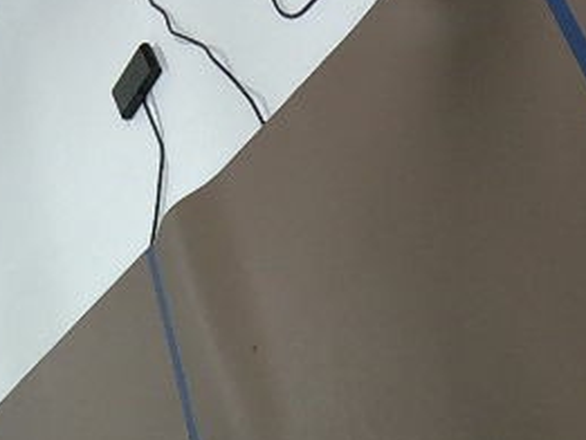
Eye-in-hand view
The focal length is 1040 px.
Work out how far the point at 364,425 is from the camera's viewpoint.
64.5 cm.
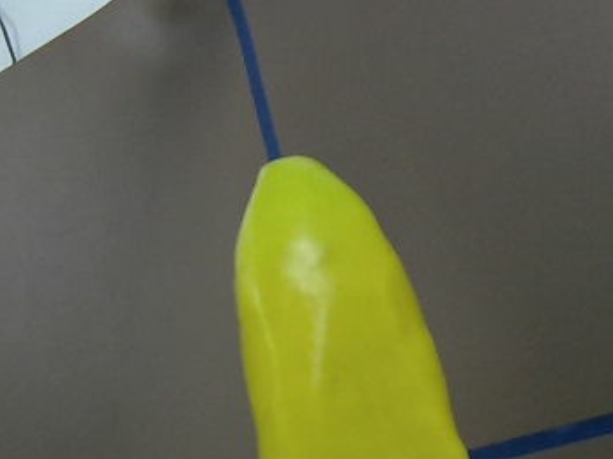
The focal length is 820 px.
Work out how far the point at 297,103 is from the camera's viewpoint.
54.3 cm.
